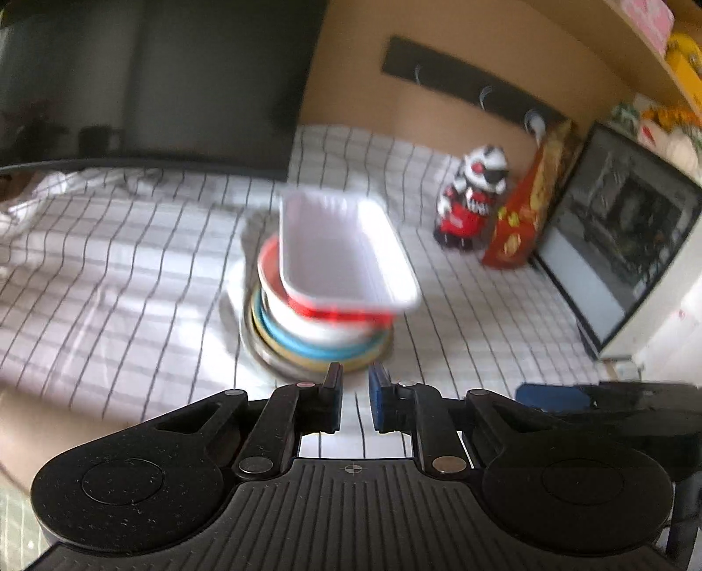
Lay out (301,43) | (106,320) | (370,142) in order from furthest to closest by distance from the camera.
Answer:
1. (370,142)
2. (301,43)
3. (106,320)

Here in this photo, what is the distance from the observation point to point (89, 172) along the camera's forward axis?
0.478 m

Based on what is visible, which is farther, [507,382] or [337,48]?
[337,48]

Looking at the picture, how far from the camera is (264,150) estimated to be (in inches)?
19.33

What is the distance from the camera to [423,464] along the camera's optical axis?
0.060m

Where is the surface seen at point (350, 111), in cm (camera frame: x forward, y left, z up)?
(59.4, 0.1, 35.8)

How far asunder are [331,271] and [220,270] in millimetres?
201

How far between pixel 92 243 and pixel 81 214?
0.086 m

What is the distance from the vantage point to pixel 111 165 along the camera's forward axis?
1.475 ft

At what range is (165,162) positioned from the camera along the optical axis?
47.4 cm

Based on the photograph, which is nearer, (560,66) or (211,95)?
(211,95)

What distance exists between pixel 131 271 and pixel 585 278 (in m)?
0.860

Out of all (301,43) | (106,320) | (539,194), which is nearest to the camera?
(106,320)

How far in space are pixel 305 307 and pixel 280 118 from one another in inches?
14.41

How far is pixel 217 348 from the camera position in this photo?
1.170 ft

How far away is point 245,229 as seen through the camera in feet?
1.572

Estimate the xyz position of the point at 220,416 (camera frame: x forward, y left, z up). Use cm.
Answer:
(7.7, 3.4, -3.4)

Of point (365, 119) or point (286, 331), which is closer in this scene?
point (286, 331)

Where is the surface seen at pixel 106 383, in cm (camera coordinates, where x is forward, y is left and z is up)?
(28.2, 27.6, -10.7)

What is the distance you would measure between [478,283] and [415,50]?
19.04 inches

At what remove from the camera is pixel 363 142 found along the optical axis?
64.1 cm

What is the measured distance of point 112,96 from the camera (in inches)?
14.64

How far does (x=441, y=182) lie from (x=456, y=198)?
11.3 centimetres
